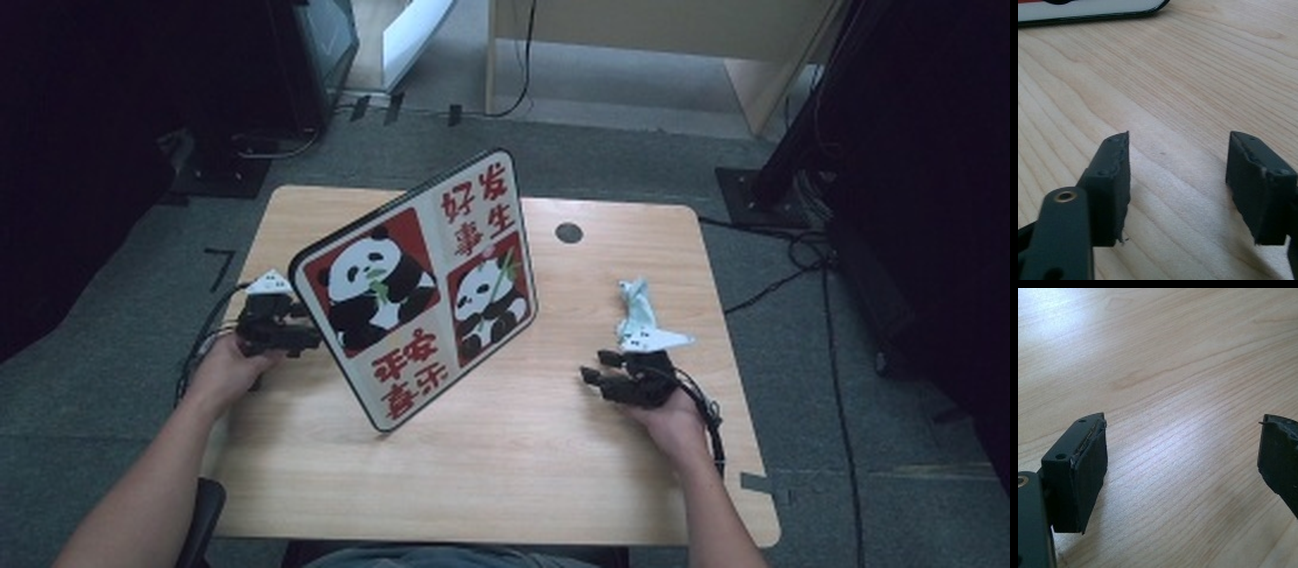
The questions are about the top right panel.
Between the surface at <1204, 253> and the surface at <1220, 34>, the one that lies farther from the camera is the surface at <1220, 34>.
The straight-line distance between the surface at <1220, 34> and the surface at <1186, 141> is 3.3 in.
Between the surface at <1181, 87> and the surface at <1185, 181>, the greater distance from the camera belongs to the surface at <1181, 87>.
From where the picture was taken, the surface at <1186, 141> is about 4.8 in away.
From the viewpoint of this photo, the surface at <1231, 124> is 4.9 in away.
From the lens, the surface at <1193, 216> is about 4.0 in away.
